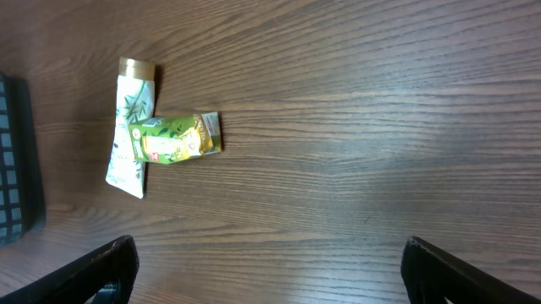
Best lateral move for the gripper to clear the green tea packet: right.
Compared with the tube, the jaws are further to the right in the image.
